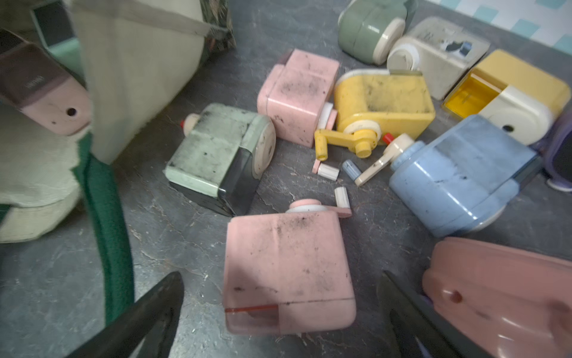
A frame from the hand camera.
Would the gripper, opening to 100 mm, be wide enough for the pink pencil sharpener at (289, 290)? Return a boolean.
true

For the pink pencil sharpener at (289, 290) to reach the pale green sharpener at (219, 162), which vertical direction in the image does it need to move?
up

